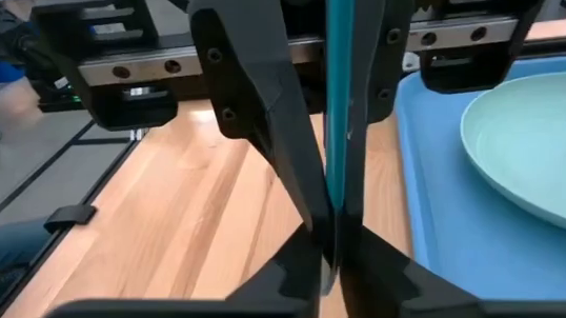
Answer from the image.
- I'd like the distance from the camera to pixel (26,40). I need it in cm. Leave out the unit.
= 56.9
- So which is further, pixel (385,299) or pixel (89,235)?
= pixel (89,235)
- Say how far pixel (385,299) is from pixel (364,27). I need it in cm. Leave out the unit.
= 7.7
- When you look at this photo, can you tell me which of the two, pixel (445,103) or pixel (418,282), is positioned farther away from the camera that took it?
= pixel (445,103)
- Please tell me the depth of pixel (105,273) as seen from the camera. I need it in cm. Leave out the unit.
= 33.1
